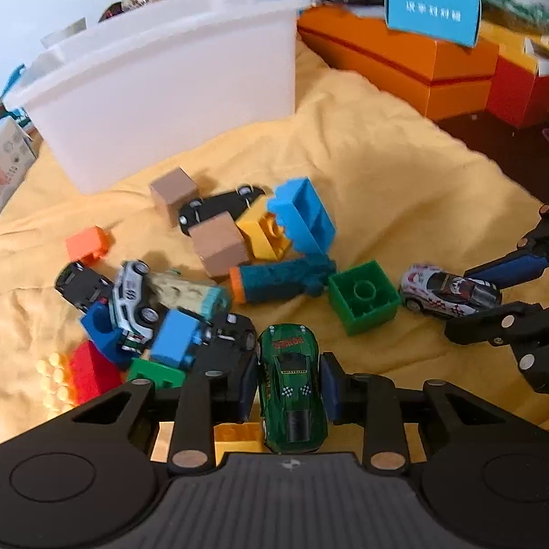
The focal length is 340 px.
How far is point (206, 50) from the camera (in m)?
0.212
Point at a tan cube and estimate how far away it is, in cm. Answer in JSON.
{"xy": [217, 238], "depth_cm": 20.0}
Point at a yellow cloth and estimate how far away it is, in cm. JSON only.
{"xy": [404, 193], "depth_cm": 24.0}
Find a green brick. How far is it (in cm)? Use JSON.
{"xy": [364, 298], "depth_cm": 17.5}
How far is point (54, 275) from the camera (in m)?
0.226
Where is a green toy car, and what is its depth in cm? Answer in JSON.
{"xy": [292, 406], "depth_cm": 13.3}
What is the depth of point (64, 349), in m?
0.188
